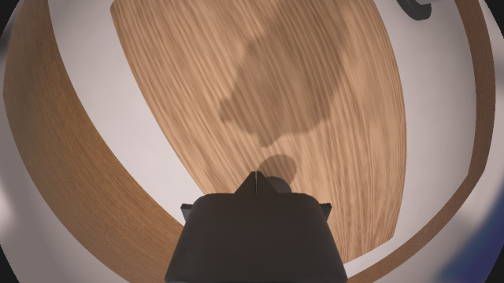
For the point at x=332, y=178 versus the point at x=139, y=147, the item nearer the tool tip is the point at x=332, y=178.
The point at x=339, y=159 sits 117 mm from the gripper's fingertips.
